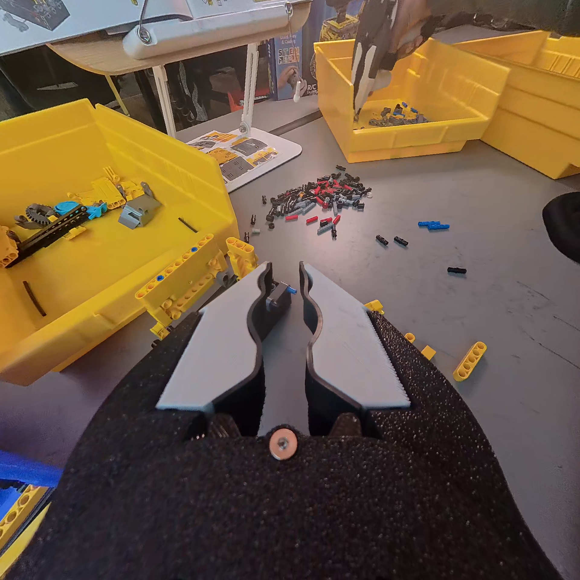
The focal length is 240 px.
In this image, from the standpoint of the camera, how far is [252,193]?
357 millimetres

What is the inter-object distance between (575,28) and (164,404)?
50.5 centimetres

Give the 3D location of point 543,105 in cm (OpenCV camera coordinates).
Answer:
(33.5, -24.4, 32.1)

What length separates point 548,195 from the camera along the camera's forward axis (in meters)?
0.32

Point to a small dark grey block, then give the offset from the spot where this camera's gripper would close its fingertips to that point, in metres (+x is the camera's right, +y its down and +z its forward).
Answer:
(280,297), offset (-0.008, 0.021, 0.053)

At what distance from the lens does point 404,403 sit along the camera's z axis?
64 mm

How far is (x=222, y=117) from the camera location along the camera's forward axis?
1.773ft

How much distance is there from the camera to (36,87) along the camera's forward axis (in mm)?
1574

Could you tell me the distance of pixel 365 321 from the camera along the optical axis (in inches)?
3.62

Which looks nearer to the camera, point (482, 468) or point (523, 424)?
point (482, 468)

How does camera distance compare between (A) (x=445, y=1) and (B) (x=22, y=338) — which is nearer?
(B) (x=22, y=338)

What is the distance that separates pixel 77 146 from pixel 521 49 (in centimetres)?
76.4

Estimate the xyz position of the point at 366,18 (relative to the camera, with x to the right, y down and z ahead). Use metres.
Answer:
(0.127, -0.451, 0.405)

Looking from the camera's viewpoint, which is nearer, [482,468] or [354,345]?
[482,468]

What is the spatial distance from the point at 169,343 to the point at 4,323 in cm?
22.5

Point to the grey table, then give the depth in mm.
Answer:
(439,314), 224 mm

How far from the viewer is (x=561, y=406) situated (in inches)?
6.85

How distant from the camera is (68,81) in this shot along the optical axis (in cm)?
158.2
